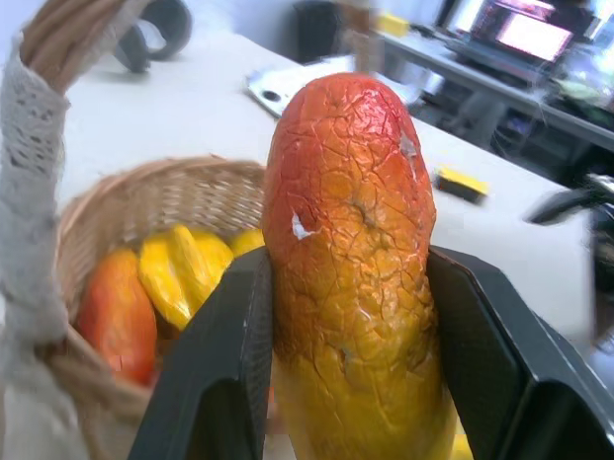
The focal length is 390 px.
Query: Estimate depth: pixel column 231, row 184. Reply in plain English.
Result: Pixel column 231, row 184 lies at roughly 307 millimeters from the camera.
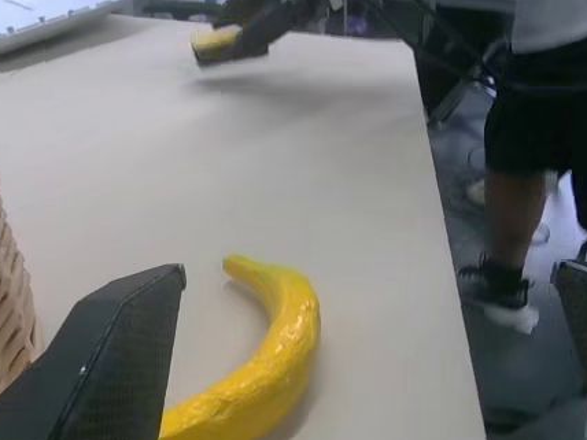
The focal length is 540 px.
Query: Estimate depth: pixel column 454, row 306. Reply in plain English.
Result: Pixel column 454, row 306 lies at roughly 292 millimeters from the camera.
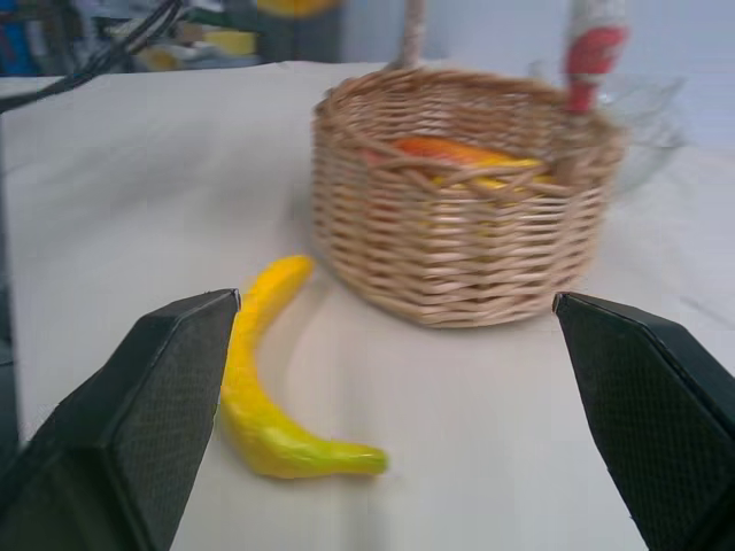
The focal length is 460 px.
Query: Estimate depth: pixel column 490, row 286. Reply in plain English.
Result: Pixel column 490, row 286 lies at roughly 247 millimeters from the camera.
